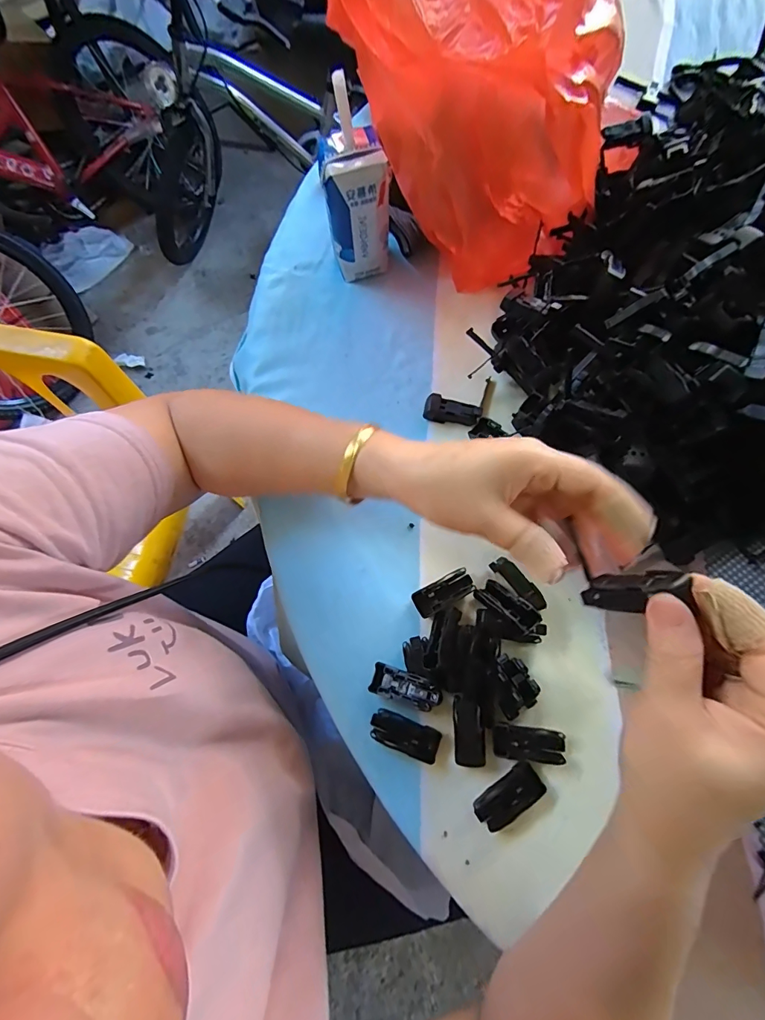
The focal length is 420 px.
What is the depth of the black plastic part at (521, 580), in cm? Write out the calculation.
Edge pixels: (496, 560), (545, 608)
Real size ≈ 5.1 cm
Size in the image = sqrt((545 - 496)^2 + (608 - 560)^2) = 69 px
Distance = focal length * real size / size in the image = 420 * 5.1 / 69 = 31.0 cm
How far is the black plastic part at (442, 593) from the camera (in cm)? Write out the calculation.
Edge pixels: (416, 609), (470, 575)
Real size ≈ 4.8 cm
Size in the image = sqrt((470 - 416)^2 + (609 - 575)^2) = 64 px
Distance = focal length * real size / size in the image = 420 * 4.8 / 64 = 31.5 cm
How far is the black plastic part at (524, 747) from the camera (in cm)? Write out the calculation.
Edge pixels: (492, 739), (565, 749)
Real size ≈ 5.0 cm
Size in the image = sqrt((565 - 492)^2 + (749 - 739)^2) = 74 px
Distance = focal length * real size / size in the image = 420 * 5.0 / 74 = 28.4 cm
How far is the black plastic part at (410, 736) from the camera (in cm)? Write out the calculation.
Edge pixels: (370, 721), (438, 750)
Real size ≈ 5.1 cm
Size in the image = sqrt((438 - 370)^2 + (750 - 721)^2) = 74 px
Distance = focal length * real size / size in the image = 420 * 5.1 / 74 = 28.9 cm
